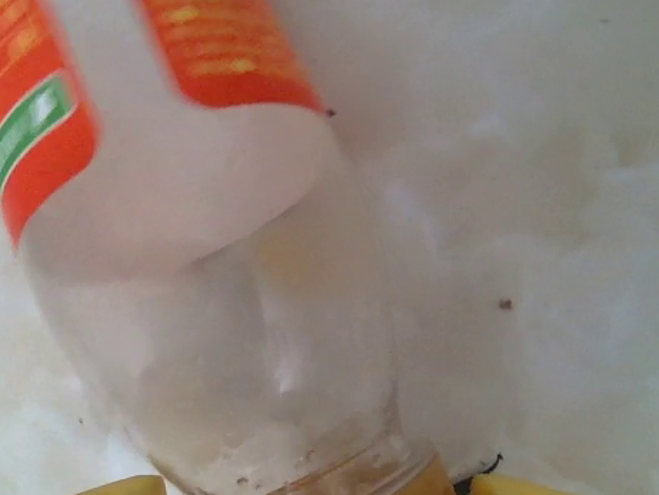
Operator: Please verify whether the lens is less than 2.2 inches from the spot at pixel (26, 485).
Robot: No
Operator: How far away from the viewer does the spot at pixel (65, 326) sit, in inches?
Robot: About 3.1 inches.
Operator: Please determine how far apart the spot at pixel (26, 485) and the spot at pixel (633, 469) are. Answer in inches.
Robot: Best guess: 5.4 inches.
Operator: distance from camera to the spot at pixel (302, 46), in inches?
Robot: The depth is 5.3 inches.
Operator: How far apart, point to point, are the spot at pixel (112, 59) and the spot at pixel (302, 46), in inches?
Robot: The distance is about 2.4 inches.
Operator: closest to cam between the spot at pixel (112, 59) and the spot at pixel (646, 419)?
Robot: The spot at pixel (112, 59) is closer.
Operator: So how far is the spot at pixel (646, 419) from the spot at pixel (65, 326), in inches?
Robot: I'd say 4.1 inches.
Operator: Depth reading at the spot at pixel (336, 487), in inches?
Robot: Its depth is about 2.8 inches.
